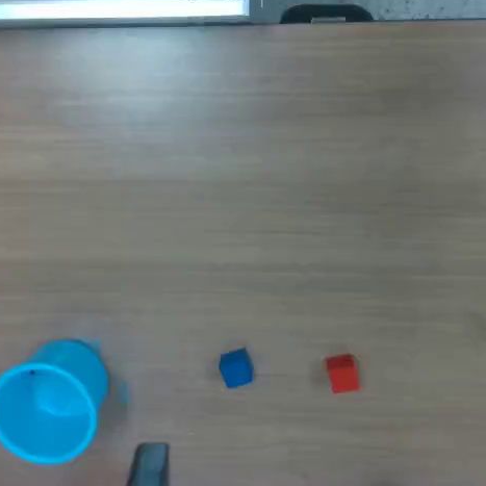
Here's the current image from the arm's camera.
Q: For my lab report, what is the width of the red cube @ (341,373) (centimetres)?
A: 2.6
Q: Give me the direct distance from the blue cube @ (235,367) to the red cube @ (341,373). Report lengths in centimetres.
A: 9.8
